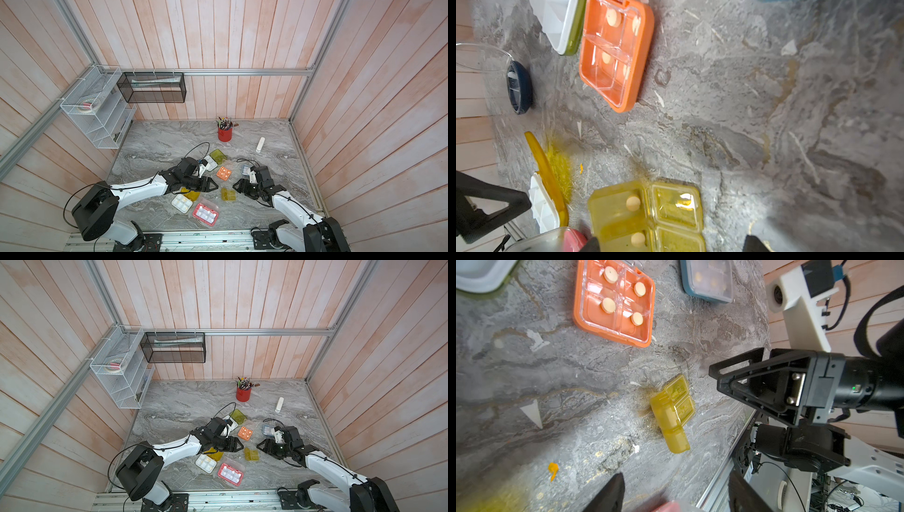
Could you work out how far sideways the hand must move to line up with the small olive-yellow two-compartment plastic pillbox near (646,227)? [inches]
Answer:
0.9 inches left
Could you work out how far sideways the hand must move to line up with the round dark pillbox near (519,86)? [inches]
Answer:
8.8 inches left
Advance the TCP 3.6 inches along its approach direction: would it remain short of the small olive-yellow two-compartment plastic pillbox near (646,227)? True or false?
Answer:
false
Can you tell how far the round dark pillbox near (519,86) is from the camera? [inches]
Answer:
11.8 inches
